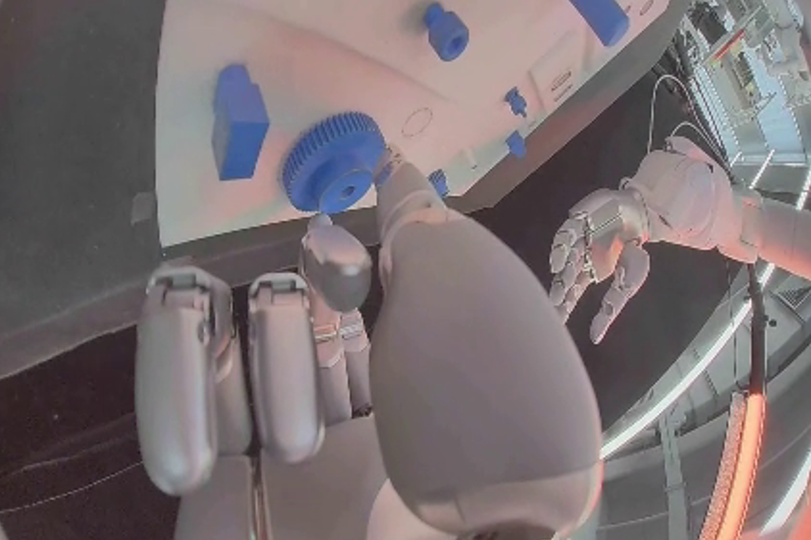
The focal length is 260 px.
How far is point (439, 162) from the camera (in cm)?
26.0
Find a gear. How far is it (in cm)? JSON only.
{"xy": [335, 164], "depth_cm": 13.6}
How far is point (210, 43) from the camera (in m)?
0.063
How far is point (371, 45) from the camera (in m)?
0.103
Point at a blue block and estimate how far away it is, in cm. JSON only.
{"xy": [241, 120], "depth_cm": 6.2}
